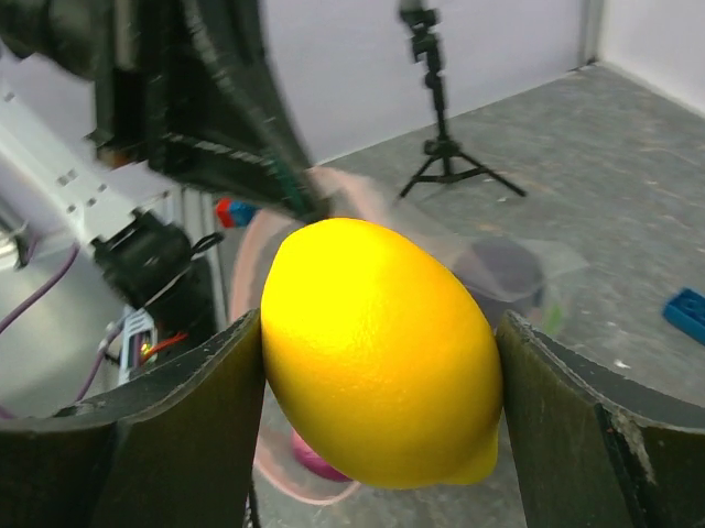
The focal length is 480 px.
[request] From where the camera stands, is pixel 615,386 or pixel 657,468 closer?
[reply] Pixel 657,468.
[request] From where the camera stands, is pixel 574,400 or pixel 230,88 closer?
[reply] Pixel 574,400.
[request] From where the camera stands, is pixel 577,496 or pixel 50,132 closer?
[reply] Pixel 577,496.
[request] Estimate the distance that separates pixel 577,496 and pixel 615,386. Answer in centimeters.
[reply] 2.1 cm.
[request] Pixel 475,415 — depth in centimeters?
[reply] 11.9 cm.
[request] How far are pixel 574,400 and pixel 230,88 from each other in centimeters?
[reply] 17.7 cm.
